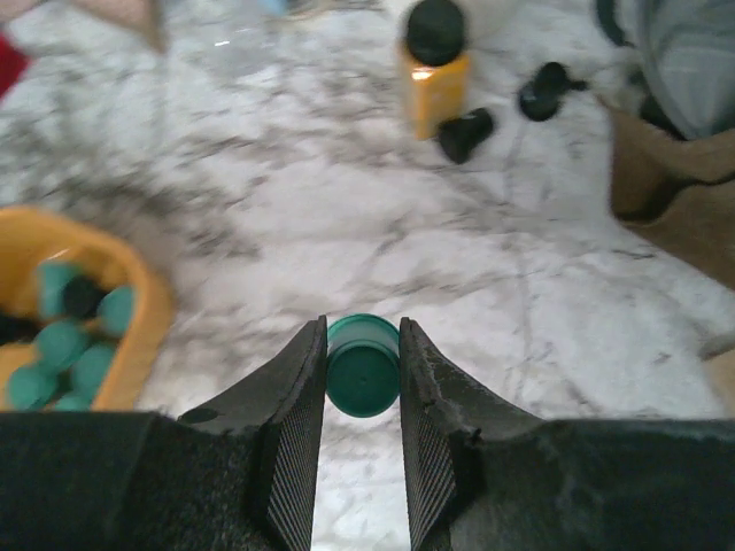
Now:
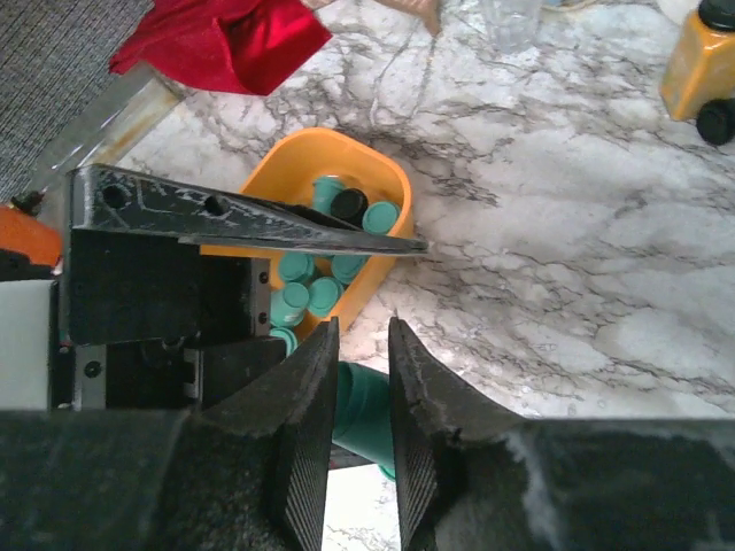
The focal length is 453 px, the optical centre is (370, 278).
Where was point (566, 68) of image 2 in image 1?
[307, 87]
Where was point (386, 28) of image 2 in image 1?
[99, 47]
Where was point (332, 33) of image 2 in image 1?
[32, 58]
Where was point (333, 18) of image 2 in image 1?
[30, 37]
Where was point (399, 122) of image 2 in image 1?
[135, 170]
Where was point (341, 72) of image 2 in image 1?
[55, 110]
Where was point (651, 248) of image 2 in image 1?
[416, 282]
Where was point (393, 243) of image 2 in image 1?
moved
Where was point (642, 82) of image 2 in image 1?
[384, 98]
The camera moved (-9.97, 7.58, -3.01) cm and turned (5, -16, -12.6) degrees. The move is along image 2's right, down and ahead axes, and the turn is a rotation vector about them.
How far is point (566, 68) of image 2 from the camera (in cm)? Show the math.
Same point in image 1: (307, 87)
Lens distortion: small
Without the rotation = (307, 87) rotated by (-5, 16, 12.6) degrees = (472, 135)
Disparity in x = 472 - 566 = -94 px
Pixels from centre = 472 - 370 = 102 px
Depth = (focal length × move right - pixels from centre × move ahead) / disparity = (453 × (-9.97) - 102 × (-3.01)) / (-94) = (-4516.41 - (-307.02)) / (-94) = -4209.39 / (-94) = 44.8 cm
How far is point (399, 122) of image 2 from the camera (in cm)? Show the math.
Same point in image 1: (135, 170)
Lens distortion: small
Without the rotation = (135, 170) rotated by (-5, 16, 12.6) degrees = (302, 188)
Disparity in x = 302 - 399 = -97 px
Pixels from centre = 302 - 370 = -68 px
Depth = (focal length × move right - pixels from centre × move ahead) / disparity = (453 × (-9.97) - (-68) × (-3.01)) / (-97) = (-4516.41 - 204.68) / (-97) = -4721.09 / (-97) = 48.7 cm
